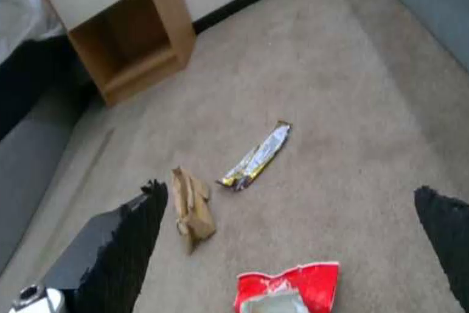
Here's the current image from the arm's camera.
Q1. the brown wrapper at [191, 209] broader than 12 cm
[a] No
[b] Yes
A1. a

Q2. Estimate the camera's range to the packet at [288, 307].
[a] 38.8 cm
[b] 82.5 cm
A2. a

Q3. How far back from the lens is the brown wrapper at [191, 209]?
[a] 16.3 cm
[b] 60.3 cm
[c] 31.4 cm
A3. b

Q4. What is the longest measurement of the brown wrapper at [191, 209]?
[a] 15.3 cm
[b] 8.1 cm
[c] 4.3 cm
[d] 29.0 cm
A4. a

